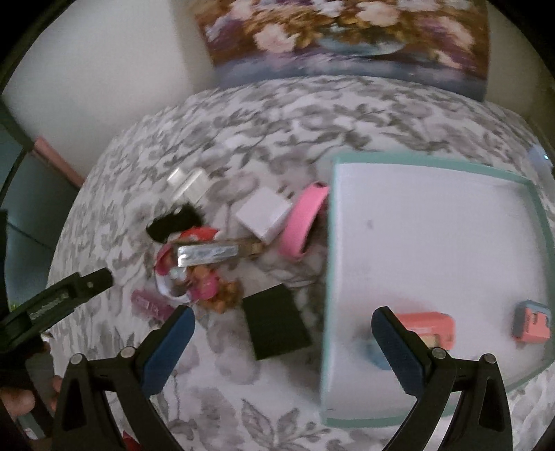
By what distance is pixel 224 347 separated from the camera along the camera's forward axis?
0.17 meters

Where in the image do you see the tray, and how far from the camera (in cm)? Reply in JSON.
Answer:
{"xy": [332, 278], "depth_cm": 14.9}

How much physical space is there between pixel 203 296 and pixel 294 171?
0.16 meters

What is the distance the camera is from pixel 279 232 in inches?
7.88

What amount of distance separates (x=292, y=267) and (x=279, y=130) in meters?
0.19

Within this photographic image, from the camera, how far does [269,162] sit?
0.799 ft

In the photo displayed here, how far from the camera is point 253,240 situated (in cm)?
19.1

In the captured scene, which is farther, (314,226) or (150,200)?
(150,200)

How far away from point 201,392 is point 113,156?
628 mm

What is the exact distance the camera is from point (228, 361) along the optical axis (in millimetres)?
167

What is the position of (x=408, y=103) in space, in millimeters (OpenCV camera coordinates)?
(202, -224, 238)

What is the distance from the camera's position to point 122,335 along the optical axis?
0.662 ft

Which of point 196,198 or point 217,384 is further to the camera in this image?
point 196,198

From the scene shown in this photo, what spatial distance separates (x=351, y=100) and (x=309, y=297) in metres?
0.29

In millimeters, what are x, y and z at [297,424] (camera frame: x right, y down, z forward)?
(14, 150, 131)

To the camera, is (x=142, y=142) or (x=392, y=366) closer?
(x=392, y=366)

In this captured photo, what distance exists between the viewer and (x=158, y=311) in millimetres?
191

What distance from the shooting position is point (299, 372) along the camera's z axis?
0.494 feet
